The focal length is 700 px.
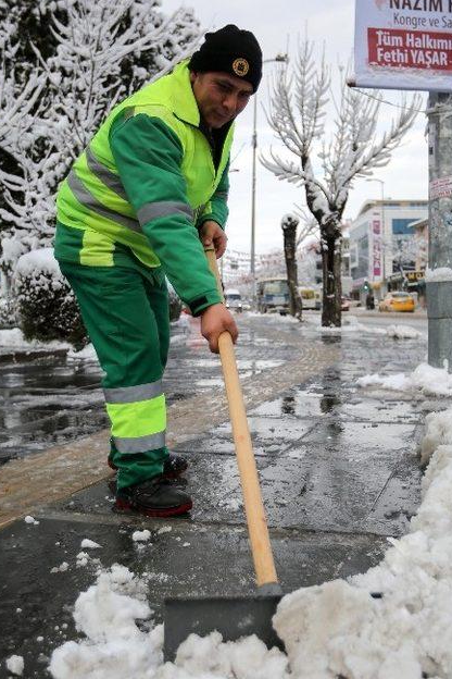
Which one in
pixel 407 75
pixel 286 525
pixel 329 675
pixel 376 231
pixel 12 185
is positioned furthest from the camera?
pixel 376 231

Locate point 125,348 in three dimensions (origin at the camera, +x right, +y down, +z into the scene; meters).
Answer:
(-0.39, 0.04, 2.72)

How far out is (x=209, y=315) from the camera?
2070mm

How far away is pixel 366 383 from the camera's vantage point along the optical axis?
586cm

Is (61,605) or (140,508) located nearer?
(61,605)

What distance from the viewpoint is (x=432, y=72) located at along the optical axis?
5841mm

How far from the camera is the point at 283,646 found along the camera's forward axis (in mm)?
1471

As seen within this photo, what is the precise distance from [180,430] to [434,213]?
329 cm

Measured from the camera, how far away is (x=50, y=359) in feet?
29.6

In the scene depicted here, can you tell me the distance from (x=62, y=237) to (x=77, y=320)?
7.28 m

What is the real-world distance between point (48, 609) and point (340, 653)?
0.85 metres

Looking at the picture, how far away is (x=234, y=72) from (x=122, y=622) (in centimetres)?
175

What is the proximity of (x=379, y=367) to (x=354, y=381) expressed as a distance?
121 centimetres

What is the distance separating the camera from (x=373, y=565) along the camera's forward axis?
205cm

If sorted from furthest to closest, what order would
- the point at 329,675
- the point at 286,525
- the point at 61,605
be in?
1. the point at 286,525
2. the point at 61,605
3. the point at 329,675

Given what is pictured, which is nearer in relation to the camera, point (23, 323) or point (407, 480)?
point (407, 480)

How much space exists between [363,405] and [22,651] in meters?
3.62

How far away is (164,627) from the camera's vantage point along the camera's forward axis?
1.50m

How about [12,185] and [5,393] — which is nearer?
[5,393]

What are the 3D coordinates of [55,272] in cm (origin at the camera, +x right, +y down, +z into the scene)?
(-233, -92, 971)

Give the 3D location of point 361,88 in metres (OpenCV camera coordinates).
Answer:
(1.17, -2.16, 6.06)

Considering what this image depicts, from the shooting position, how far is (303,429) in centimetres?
413

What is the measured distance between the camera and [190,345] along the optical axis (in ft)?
37.3
